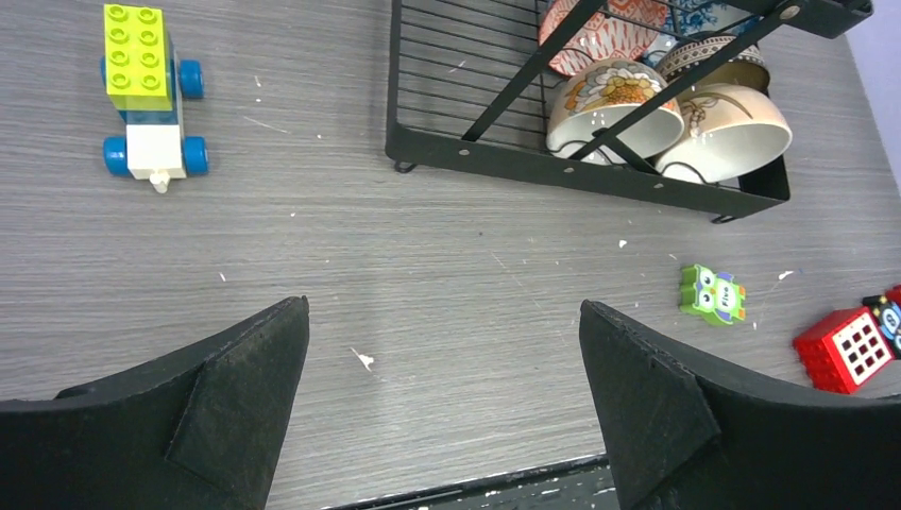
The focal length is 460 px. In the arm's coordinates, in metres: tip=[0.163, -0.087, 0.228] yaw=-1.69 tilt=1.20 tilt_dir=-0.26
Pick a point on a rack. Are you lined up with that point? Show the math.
Rack: at (474, 84)
Where the gripper would land, going straight down: (347, 362)
Error right in the image ≈ 0.099 m
Error up in the image ≈ 0.260 m
Image right, in the arm's axes = (cos(yaw), sin(yaw)) = (cos(-1.69), sin(-1.69)) = (-0.119, -0.993)
Image up, in the arm's axes = (-sin(yaw), cos(yaw)) = (0.993, -0.119)
Move = error right × image right + error up × image up = 0.099 × (-0.119, -0.993) + 0.260 × (0.993, -0.119) = (0.246, -0.129) m
Goal = tip + move = (0.163, -0.087) + (0.246, -0.129) = (0.409, -0.216) m
Length of the move = √(0.246² + (-0.129)²) = 0.278 m
Lined up (within 0.02 m)? 0.278 ≥ 0.02, so no
